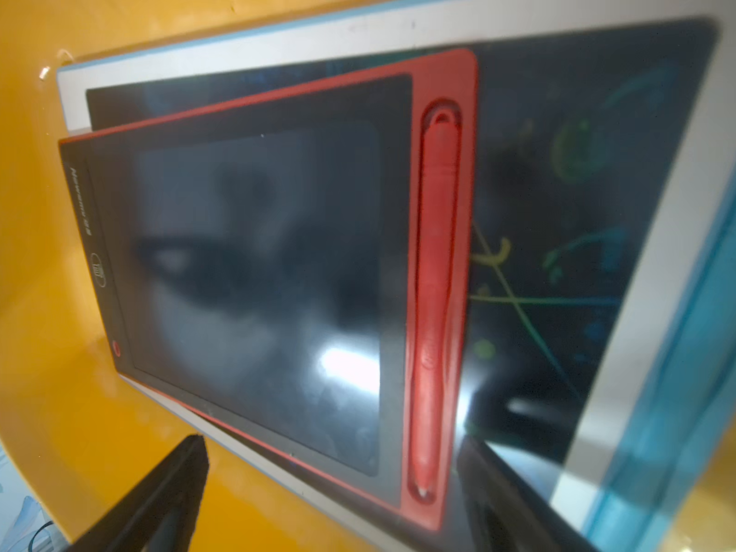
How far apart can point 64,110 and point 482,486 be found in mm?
219

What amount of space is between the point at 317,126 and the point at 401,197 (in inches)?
1.26

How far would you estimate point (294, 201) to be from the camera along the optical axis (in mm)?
98

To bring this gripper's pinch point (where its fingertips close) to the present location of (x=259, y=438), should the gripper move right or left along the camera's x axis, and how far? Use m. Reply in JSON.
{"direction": "left", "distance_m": 0.042}

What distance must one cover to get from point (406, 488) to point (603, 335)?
76mm

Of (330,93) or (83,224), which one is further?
(83,224)

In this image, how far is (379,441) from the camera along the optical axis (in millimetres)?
107

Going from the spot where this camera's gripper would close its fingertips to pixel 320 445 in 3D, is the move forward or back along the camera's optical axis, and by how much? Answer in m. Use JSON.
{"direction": "forward", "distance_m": 0.026}

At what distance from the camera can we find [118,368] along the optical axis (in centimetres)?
18.5

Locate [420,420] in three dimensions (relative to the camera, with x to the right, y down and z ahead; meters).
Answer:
(0.016, 0.042, 0.099)

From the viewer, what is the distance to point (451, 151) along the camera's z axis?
0.251ft

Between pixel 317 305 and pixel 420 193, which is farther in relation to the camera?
pixel 317 305

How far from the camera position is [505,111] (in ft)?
0.238

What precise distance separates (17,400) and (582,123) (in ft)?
1.030

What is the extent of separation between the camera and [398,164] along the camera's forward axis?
0.082 metres

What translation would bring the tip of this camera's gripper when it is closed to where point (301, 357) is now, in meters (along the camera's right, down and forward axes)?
(-0.017, -0.022, 0.018)

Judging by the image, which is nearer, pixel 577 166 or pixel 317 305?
pixel 577 166

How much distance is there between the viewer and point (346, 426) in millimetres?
111

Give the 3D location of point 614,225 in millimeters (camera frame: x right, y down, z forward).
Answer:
(53, -10, 72)

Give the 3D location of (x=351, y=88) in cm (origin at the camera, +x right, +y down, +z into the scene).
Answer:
(-0.5, -4.7, 8.2)

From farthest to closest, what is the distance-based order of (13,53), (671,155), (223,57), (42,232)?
1. (42,232)
2. (13,53)
3. (223,57)
4. (671,155)

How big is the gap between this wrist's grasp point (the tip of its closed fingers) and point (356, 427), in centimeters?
1.5

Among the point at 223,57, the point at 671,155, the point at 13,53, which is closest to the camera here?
the point at 671,155

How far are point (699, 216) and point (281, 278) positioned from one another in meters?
0.104

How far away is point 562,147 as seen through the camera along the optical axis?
2.84 inches

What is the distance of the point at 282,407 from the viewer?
0.125m

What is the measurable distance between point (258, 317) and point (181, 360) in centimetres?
6.3
